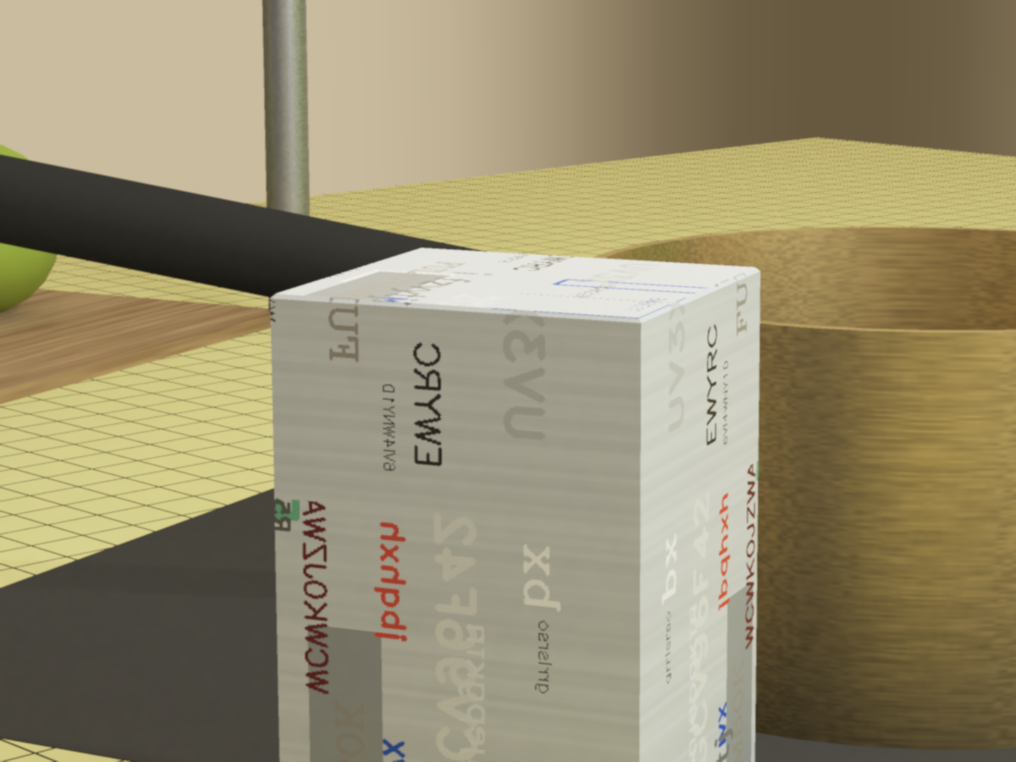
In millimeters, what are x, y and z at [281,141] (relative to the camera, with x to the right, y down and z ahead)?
(-92, -98, 1199)

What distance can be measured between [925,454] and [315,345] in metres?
0.164

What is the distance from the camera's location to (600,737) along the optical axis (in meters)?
0.532

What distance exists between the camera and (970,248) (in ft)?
2.615

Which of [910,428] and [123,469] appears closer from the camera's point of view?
[910,428]

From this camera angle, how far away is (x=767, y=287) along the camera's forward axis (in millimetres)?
797

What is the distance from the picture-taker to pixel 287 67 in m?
1.194

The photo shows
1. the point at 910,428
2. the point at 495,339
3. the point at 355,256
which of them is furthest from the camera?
the point at 355,256

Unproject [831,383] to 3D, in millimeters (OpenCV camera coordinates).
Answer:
(71, 0, 645)

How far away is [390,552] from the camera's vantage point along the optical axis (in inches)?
21.37

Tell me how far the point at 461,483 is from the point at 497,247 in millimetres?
903

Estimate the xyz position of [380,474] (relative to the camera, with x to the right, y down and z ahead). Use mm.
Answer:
(-23, 17, 541)

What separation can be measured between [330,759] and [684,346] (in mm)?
104

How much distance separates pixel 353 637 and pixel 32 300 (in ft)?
2.387

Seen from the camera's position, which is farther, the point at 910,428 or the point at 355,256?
the point at 355,256

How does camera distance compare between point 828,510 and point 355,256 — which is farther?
point 355,256

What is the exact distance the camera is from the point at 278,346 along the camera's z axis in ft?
1.787

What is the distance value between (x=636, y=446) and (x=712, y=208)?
1.063 meters

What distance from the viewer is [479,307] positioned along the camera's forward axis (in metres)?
0.527

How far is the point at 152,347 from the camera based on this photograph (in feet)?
3.729

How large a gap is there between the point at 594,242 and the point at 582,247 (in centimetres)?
1.8

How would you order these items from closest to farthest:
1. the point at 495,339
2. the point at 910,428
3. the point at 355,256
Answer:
1. the point at 495,339
2. the point at 910,428
3. the point at 355,256

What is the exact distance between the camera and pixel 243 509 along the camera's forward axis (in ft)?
2.920
